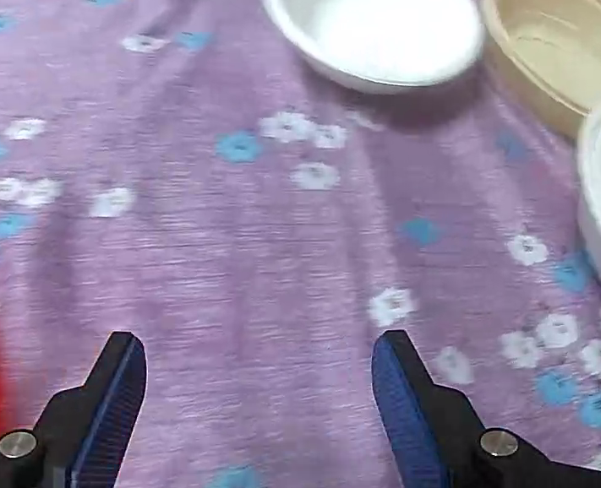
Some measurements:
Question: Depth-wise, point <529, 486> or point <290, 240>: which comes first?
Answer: point <529, 486>

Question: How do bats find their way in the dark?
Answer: Many bats make high-pitched sounds and listen for the echoes.

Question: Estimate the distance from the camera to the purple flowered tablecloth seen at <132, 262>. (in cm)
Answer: 22.7

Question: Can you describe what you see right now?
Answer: I see a purple cloth with a flower pattern, a few bowl-like containers near the top and right edges, and my two gripper fingers at the bottom.

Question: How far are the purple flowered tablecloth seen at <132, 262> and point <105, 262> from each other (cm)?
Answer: 1.3

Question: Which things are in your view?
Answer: A flowered cloth, a white bowl, a beige container, part of another white container, something red at the left edge, and my gripper fingers.

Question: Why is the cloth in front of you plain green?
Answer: It isn't; it's purple with flowers.

